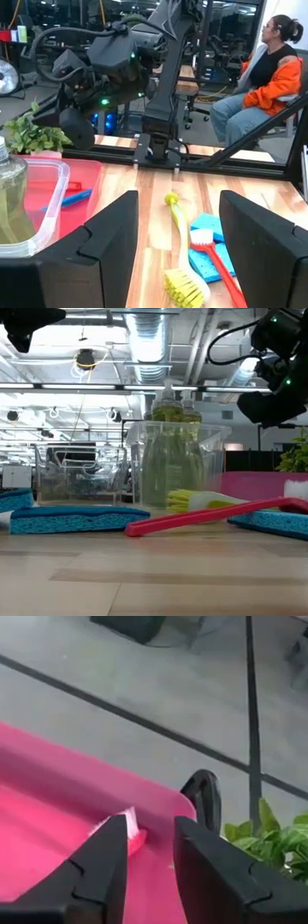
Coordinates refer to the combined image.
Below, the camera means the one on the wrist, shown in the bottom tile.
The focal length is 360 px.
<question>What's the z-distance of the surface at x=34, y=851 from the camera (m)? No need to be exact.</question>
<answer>0.28 m</answer>
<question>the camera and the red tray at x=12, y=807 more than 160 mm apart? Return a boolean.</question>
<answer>true</answer>
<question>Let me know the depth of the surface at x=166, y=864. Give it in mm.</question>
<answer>311 mm</answer>
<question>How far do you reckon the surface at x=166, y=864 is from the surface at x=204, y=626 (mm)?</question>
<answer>3076 mm</answer>
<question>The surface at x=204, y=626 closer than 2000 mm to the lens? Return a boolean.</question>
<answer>false</answer>
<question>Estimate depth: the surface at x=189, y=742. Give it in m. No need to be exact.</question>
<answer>2.04 m</answer>
